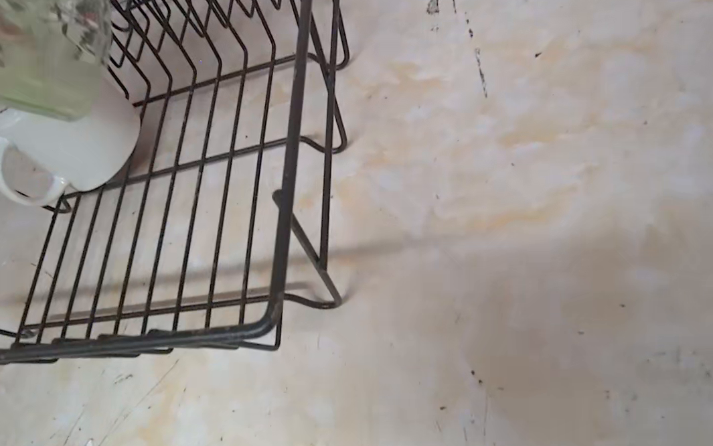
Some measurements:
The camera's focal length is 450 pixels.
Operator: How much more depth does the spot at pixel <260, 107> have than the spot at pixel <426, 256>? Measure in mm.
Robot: Depth difference is 105 millimeters.
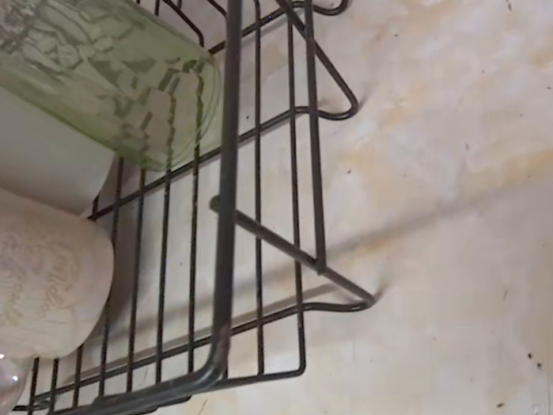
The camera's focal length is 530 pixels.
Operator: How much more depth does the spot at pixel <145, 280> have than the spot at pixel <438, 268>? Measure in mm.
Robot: Depth difference is 154 millimeters.
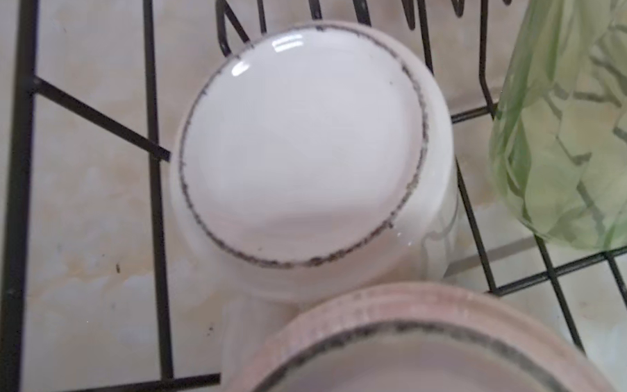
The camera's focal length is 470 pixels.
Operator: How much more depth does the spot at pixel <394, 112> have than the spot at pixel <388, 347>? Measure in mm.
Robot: Depth difference is 53 millimeters.
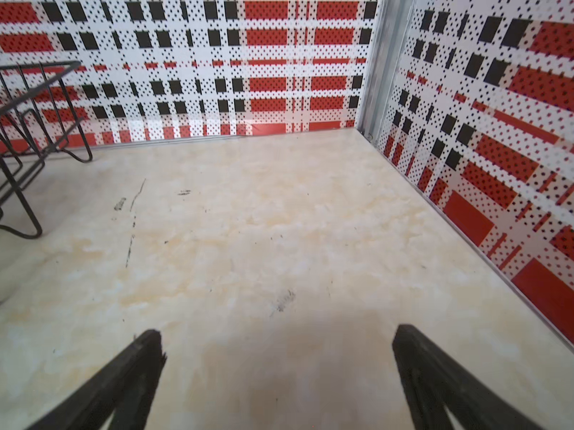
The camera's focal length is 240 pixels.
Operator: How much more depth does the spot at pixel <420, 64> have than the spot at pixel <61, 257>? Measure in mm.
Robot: Depth difference is 141 millimeters.
